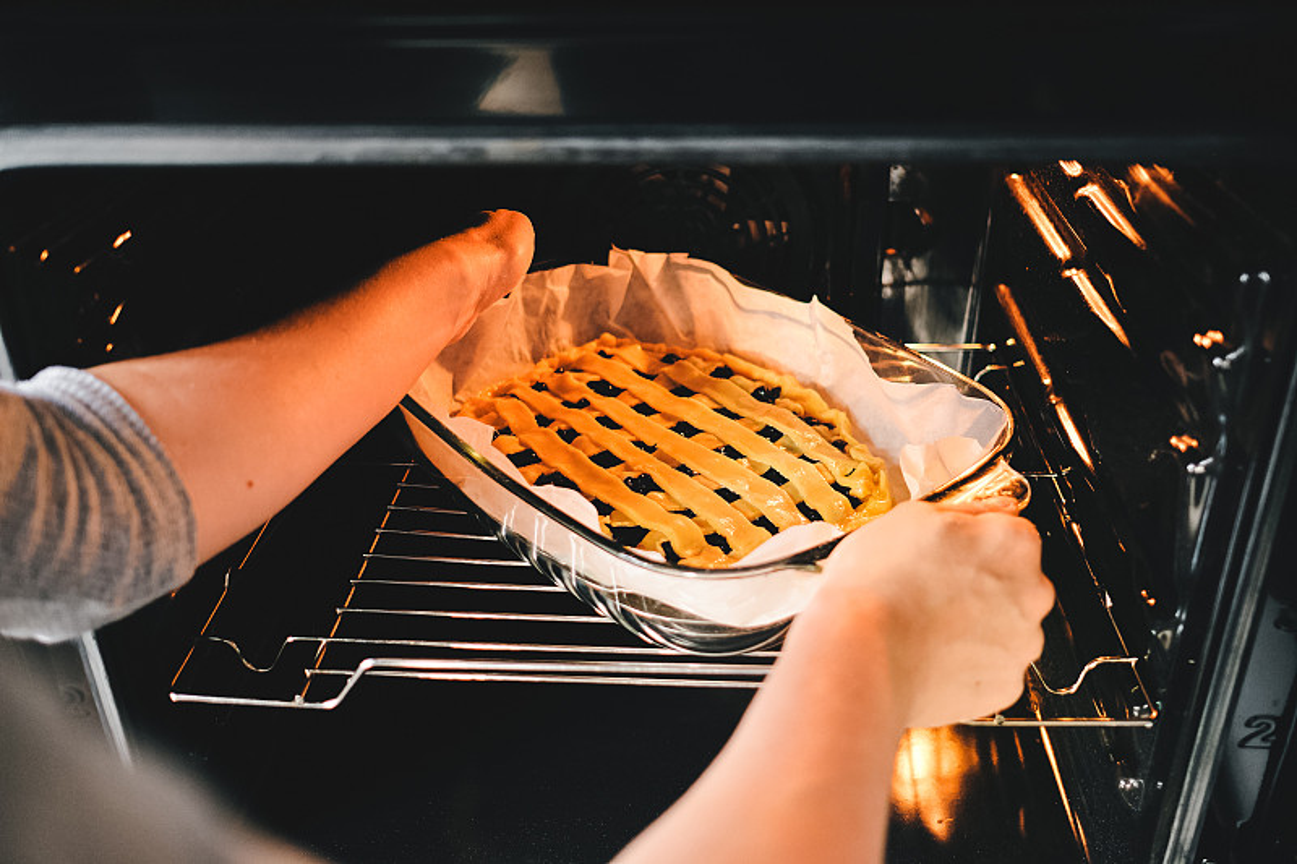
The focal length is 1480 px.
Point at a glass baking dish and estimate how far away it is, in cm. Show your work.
Pixel: (688, 592)
Edges: (517, 553), (1028, 495)
Apparent size = √((1028 - 517)² + (553 - 495)²) = 514 px
Real size ≈ 21.5 cm
Depth = focal length · real size / apparent size = 1480 · 21.5 / 514 = 61.9 cm
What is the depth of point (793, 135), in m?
0.475
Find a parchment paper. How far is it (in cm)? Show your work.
Pixel: (712, 323)
Edges: (479, 318), (1004, 420)
Apparent size = √((1004 - 479)² + (420 - 318)²) = 535 px
Real size ≈ 28.3 cm
Depth = focal length · real size / apparent size = 1480 · 28.3 / 535 = 78.3 cm
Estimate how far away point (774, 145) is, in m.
0.476
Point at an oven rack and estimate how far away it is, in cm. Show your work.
Pixel: (495, 621)
Edges: (219, 597), (1135, 678)
Apparent size = √((1135 - 219)² + (678 - 597)²) = 920 px
Real size ≈ 45.3 cm
Depth = focal length · real size / apparent size = 1480 · 45.3 / 920 = 72.9 cm
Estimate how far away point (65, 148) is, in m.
0.496
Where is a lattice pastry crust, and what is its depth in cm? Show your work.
Pixel: (683, 448)
Edges: (466, 402), (890, 493)
Apparent size = √((890 - 466)² + (493 - 402)²) = 434 px
Real size ≈ 21.8 cm
Depth = focal length · real size / apparent size = 1480 · 21.8 / 434 = 74.3 cm
